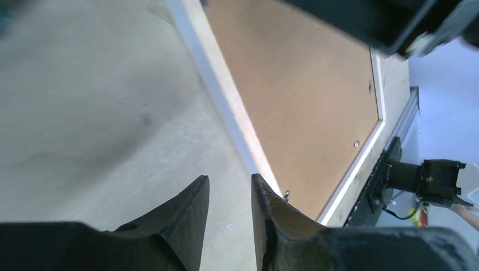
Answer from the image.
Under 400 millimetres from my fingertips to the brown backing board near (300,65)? Yes
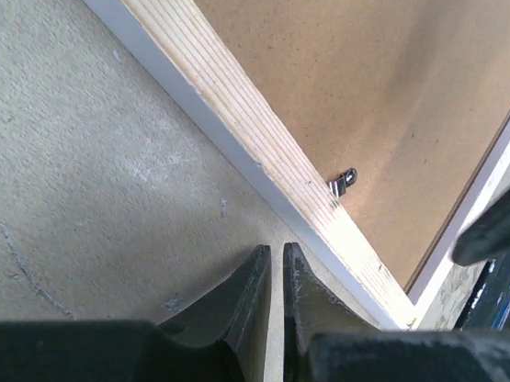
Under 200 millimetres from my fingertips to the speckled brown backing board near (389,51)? Yes
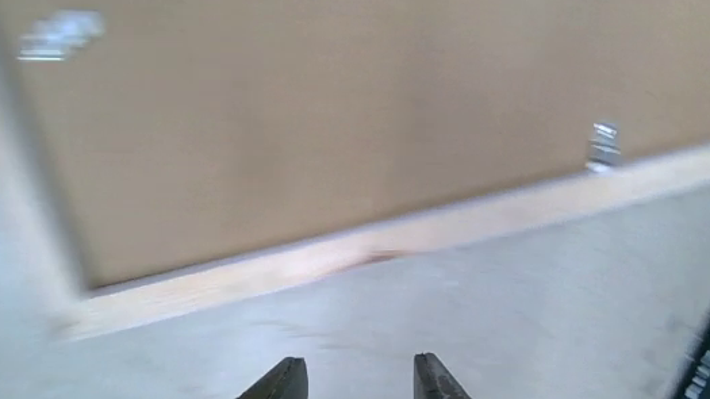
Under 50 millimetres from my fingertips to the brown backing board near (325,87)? No
